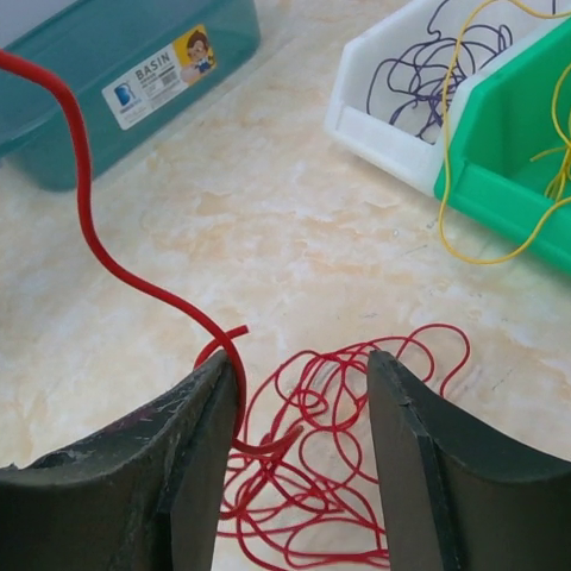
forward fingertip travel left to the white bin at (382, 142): 22.7 cm
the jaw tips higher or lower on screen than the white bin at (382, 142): lower
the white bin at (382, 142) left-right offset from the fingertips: 4.9 cm to the right
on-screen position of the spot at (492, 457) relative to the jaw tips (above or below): below
